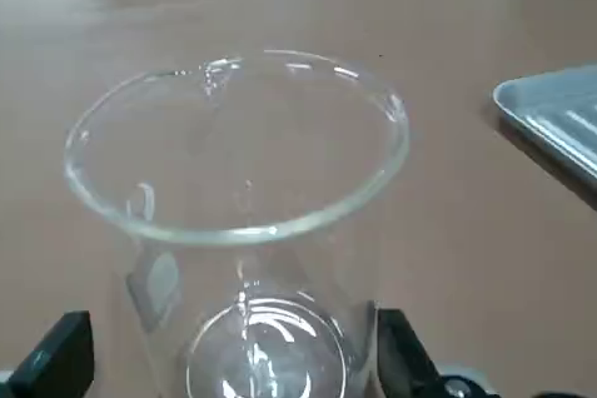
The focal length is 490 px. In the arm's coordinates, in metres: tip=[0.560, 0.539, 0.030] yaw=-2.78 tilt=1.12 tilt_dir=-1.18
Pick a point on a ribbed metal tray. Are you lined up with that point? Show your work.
Ribbed metal tray: at (596, 115)
Where the gripper would land, going straight down: (245, 354)
Error right in the image: about 0.198 m
Error up in the image: about 0.142 m
Image right, in the arm's axes = (cos(yaw), sin(yaw)) = (cos(-2.78), sin(-2.78)) = (-0.935, -0.354)
Image up, in the arm's axes = (-sin(yaw), cos(yaw)) = (0.354, -0.935)
Move = error right * image right + error up * image up = 0.198 * (-0.935, -0.354) + 0.142 * (0.354, -0.935) = (-0.135, -0.203) m
Goal = tip + move = (0.560, 0.539) + (-0.135, -0.203) = (0.425, 0.336) m
Length of the move = sqrt((-0.135)^2 + (-0.203)^2) = 0.244 m
Lined up (within 0.02 m)? 0.244 >= 0.02, so no
